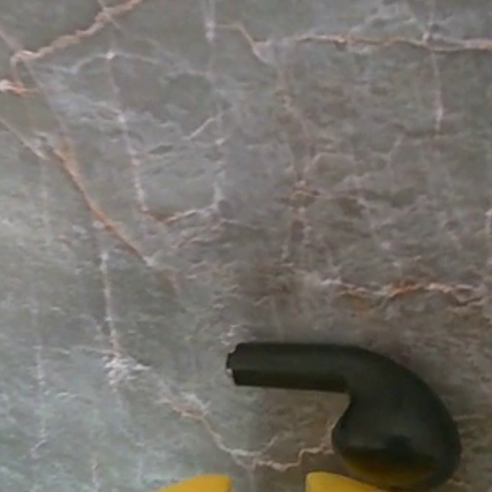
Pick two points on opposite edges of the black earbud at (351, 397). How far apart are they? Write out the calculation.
Actual span ≈ 2.8 cm
Edge pixels: (275, 341), (452, 472)
Span in pixels = √((452 - 275)² + (472 - 341)²) = 220 px
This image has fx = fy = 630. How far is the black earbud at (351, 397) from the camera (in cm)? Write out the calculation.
Distance from the camera = focal length × actual span / span in pixels = 630 × 2.8 / 220 = 8.0 cm
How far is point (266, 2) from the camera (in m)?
0.079
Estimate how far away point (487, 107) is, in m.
0.071
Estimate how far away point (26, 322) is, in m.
0.111
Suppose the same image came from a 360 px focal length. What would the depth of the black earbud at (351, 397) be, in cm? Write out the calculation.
Distance from the camera = focal length × actual span / span in pixels = 360 × 2.8 / 220 = 4.6 cm
